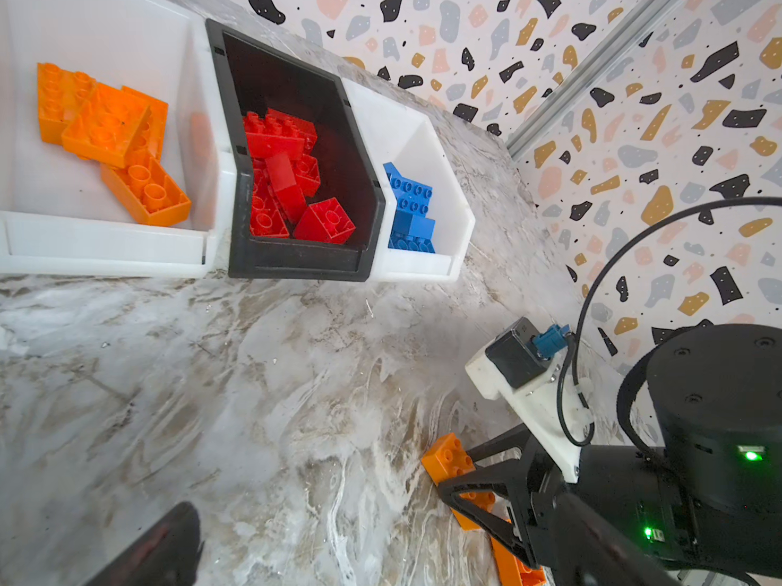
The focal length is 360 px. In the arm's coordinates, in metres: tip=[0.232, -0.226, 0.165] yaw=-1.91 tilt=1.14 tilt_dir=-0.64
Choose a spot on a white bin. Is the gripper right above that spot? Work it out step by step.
White bin: at (57, 199)
Where the gripper would land: (220, 553)
Error right in the picture ≈ -0.145 m
Error up in the picture ≈ 0.181 m
Picture right, in the arm's axes = (cos(yaw), sin(yaw)) = (cos(-1.91), sin(-1.91)) = (-0.333, -0.943)
Picture up, in the arm's axes = (-sin(yaw), cos(yaw)) = (0.943, -0.333)
Move = error right * picture right + error up * picture up = -0.145 * (-0.333, -0.943) + 0.181 * (0.943, -0.333) = (0.219, 0.076) m
Goal = tip + move = (0.232, -0.226) + (0.219, 0.076) = (0.451, -0.150) m
Distance to move = sqrt(0.219^2 + 0.076^2) = 0.232 m
Lined up (within 0.02 m)? 0.232 >= 0.02, so no
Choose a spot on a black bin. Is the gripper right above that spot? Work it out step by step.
Black bin: at (265, 80)
Where the gripper would land: (220, 553)
Error right in the picture ≈ -0.051 m (measured parallel to the ground, though from here the point appears right of the landing spot)
Error up in the picture ≈ 0.327 m
Picture right, in the arm's axes = (cos(yaw), sin(yaw)) = (cos(-1.91), sin(-1.91)) = (-0.333, -0.943)
Picture up, in the arm's axes = (-sin(yaw), cos(yaw)) = (0.943, -0.333)
Move = error right * picture right + error up * picture up = -0.051 * (-0.333, -0.943) + 0.327 * (0.943, -0.333) = (0.325, -0.061) m
Goal = tip + move = (0.232, -0.226) + (0.325, -0.061) = (0.557, -0.287) m
Distance to move = sqrt(0.325^2 + (-0.061)^2) = 0.331 m
Lined up (within 0.02 m)? 0.331 >= 0.02, so no
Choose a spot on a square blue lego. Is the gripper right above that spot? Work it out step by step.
Square blue lego: at (410, 224)
Where the gripper would land: (220, 553)
Error right in the picture ≈ 0.106 m
Error up in the picture ≈ 0.253 m
Picture right, in the arm's axes = (cos(yaw), sin(yaw)) = (cos(-1.91), sin(-1.91)) = (-0.333, -0.943)
Picture up, in the arm's axes = (-sin(yaw), cos(yaw)) = (0.943, -0.333)
Move = error right * picture right + error up * picture up = 0.106 * (-0.333, -0.943) + 0.253 * (0.943, -0.333) = (0.203, -0.184) m
Goal = tip + move = (0.232, -0.226) + (0.203, -0.184) = (0.435, -0.410) m
Distance to move = sqrt(0.203^2 + (-0.184)^2) = 0.274 m
Lined up (within 0.02 m)? 0.274 >= 0.02, so no
